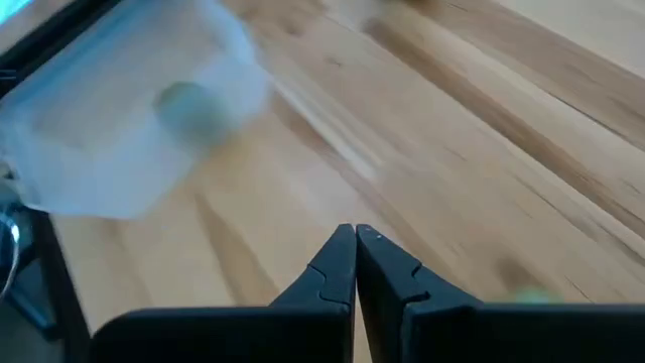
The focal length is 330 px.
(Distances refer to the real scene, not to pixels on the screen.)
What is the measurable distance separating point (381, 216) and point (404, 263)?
14.6cm

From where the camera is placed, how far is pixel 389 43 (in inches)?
10.66

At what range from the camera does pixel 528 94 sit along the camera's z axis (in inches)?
8.86

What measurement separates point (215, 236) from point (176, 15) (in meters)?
0.263

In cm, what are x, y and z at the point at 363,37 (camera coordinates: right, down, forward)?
(3.0, -12.4, 28.0)

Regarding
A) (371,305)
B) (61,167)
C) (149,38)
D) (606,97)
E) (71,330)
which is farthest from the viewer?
(149,38)

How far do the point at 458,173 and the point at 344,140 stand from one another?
0.085m

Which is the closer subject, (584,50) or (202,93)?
(584,50)

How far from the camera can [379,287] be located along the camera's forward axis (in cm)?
7.4

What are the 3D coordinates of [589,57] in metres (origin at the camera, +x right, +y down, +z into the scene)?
(0.180, -0.086, 0.224)

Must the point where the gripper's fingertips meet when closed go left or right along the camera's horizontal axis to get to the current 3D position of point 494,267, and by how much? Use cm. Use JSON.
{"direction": "right", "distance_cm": 8.7}

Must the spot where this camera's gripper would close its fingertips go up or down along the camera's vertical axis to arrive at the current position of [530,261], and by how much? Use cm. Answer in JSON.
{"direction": "down", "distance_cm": 2.8}

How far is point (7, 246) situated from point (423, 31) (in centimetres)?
40.5

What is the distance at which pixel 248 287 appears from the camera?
22.4cm

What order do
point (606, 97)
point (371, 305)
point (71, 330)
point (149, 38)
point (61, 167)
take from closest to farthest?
1. point (371, 305)
2. point (606, 97)
3. point (71, 330)
4. point (61, 167)
5. point (149, 38)

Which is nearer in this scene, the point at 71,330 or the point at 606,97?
the point at 606,97

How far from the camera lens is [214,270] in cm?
23.5

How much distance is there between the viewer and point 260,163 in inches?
10.19

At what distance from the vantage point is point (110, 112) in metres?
0.316

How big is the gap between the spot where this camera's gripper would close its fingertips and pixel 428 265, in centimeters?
11.1

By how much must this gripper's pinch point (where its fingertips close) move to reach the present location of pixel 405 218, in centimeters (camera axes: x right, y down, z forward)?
(4.0, 0.5, 10.6)

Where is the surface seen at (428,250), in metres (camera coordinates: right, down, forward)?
(0.063, 0.043, 0.205)

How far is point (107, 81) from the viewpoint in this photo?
0.326m

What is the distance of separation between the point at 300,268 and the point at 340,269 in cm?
15.6

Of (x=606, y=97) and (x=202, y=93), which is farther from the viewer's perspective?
(x=202, y=93)

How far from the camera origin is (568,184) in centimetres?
19.9

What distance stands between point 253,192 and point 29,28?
425 millimetres
